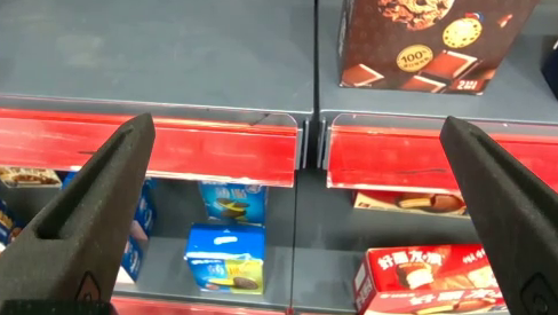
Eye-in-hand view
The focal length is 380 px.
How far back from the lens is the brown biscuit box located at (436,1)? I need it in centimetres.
It's roughly 19.0 centimetres from the lens.
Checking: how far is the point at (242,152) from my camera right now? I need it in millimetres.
238 millimetres or so.
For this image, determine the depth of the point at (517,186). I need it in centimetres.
Looks like 9.6 centimetres.
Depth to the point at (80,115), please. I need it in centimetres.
Looks like 23.4 centimetres.
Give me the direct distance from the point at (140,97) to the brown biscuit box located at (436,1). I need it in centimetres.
roughly 18.3 centimetres
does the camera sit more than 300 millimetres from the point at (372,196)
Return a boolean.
true
